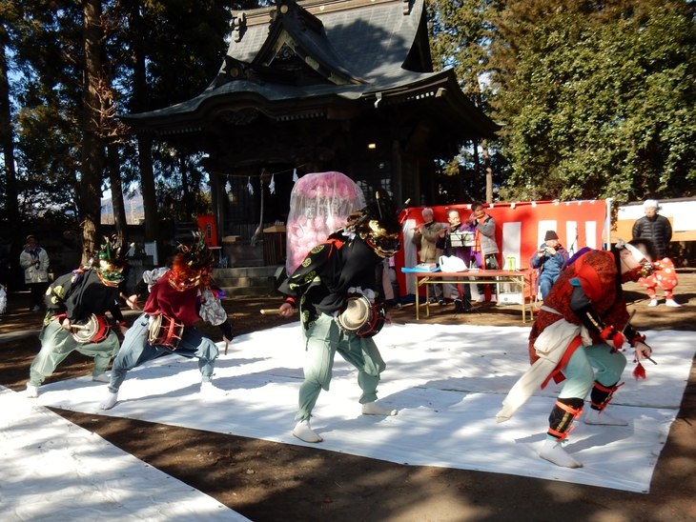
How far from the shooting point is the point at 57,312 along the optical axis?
5645 millimetres

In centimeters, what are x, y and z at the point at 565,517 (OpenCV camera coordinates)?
(110, 130, 295)

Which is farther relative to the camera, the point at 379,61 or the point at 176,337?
the point at 379,61

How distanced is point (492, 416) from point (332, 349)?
1.40m

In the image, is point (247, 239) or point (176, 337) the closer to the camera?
point (176, 337)

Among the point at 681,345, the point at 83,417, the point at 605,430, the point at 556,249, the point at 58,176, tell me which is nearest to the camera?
the point at 605,430

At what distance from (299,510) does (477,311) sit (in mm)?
7227

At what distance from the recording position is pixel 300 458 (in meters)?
3.91

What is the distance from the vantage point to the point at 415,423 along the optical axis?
14.7ft

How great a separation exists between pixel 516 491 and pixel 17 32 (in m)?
19.4

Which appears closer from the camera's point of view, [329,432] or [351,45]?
[329,432]

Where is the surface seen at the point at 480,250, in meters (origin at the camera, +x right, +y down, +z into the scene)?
(2.29, -0.17, 10.06)

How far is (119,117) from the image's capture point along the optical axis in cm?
1503

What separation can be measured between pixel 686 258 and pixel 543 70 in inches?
291

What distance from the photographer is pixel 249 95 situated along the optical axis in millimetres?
13789

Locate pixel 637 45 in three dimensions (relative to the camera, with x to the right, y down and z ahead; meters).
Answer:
(7.80, -5.82, 15.68)

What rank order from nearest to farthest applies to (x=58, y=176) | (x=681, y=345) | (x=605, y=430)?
(x=605, y=430)
(x=681, y=345)
(x=58, y=176)

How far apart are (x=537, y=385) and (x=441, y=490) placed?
2.93 feet

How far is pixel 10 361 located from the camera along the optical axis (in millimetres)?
7777

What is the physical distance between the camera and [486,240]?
32.7ft

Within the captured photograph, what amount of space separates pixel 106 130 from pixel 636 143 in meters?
14.3

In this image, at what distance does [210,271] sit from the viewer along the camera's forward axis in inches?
210

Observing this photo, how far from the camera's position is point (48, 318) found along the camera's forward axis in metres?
5.71
